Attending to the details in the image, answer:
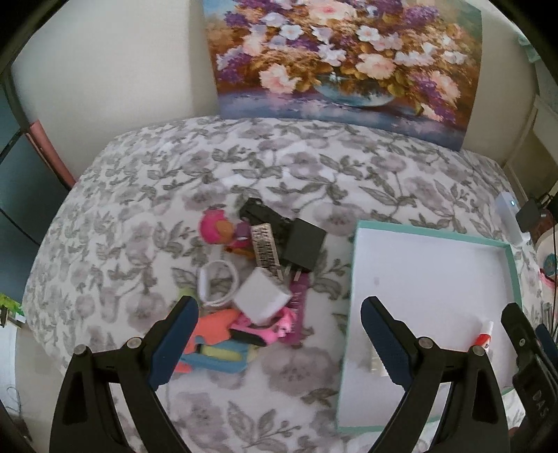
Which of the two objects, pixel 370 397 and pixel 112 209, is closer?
pixel 370 397

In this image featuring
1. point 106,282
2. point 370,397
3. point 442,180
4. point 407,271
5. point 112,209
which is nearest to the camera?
point 370,397

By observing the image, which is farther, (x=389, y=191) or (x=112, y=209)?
(x=112, y=209)

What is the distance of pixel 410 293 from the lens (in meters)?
0.211

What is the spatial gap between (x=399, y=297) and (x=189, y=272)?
25.8cm

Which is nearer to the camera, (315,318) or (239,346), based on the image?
(239,346)

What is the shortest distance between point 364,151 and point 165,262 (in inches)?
14.69

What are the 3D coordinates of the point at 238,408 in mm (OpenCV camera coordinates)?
(-42, 177, 170)

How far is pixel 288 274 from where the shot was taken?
0.235 m

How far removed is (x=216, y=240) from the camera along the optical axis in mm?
223

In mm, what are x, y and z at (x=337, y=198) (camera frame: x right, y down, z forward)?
(84, -57, 291)

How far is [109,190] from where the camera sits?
38.1cm

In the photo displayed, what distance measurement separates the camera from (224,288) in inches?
9.54

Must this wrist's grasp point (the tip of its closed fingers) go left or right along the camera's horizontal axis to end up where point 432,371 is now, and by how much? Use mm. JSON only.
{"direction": "right", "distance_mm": 54}

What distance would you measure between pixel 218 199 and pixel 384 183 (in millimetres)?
258

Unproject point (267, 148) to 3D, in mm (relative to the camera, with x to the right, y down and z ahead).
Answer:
(-19, -166, 366)

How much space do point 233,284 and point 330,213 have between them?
15.6 cm

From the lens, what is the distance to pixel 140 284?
0.253 meters

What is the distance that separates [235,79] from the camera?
36.8 centimetres

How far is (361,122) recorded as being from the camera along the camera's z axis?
0.382m

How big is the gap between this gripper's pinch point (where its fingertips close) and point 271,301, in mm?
60

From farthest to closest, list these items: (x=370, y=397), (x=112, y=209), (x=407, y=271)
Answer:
1. (x=112, y=209)
2. (x=407, y=271)
3. (x=370, y=397)

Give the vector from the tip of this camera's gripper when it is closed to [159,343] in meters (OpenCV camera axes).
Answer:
(-0.046, 0.006, -0.063)

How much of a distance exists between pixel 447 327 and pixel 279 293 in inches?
8.33

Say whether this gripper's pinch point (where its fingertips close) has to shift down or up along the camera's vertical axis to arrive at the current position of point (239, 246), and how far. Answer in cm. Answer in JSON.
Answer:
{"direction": "up", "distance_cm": 2.6}

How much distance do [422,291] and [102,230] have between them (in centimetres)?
53.6

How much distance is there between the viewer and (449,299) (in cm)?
19.7
